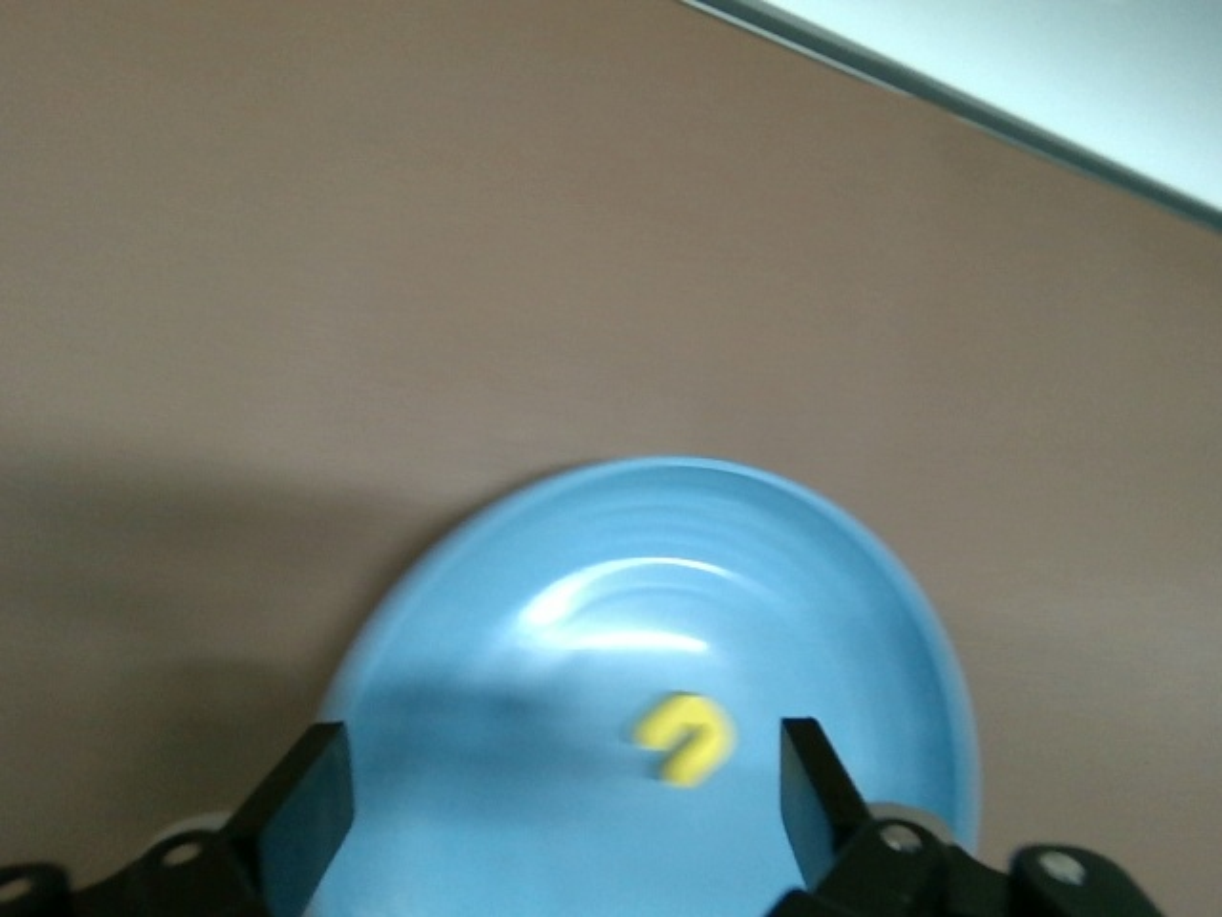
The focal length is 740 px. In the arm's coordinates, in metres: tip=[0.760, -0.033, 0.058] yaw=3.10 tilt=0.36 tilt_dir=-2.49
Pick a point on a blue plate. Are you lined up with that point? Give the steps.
Blue plate: pixel (562, 698)
Where the gripper would land: (523, 684)
Offset right in the image: about 0.011 m
Offset up in the image: about -0.005 m
Image right, in the arm's axes = (cos(yaw), sin(yaw)) = (cos(3.10), sin(3.10)) = (-0.999, 0.042)
Image up, in the arm's axes = (-sin(yaw), cos(yaw)) = (-0.042, -0.999)
Move = offset right * image right + offset up * image up = 0.011 * (-0.999, 0.042) + (-0.005) * (-0.042, -0.999) = (-0.011, 0.005) m
New position = tip + move = (0.760, -0.033) + (-0.011, 0.005) = (0.749, -0.028) m
Distance to move = sqrt((-0.011)^2 + 0.005^2) = 0.012 m
Lined up (within 0.02 m)? 0.012 < 0.02, so yes
